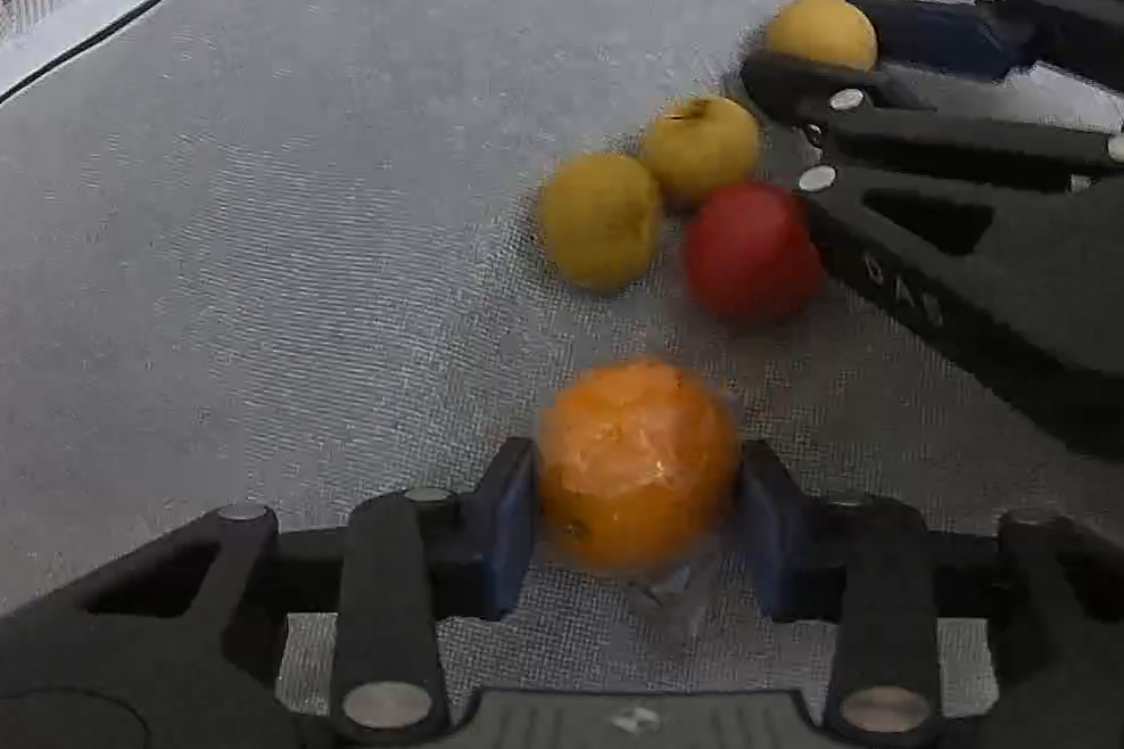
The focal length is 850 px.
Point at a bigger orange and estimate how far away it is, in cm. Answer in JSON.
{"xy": [636, 449], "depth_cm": 13.1}
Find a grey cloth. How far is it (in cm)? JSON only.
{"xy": [238, 258], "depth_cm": 18.1}
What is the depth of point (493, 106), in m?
0.201
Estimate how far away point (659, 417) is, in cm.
13.4
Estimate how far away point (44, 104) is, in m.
0.200
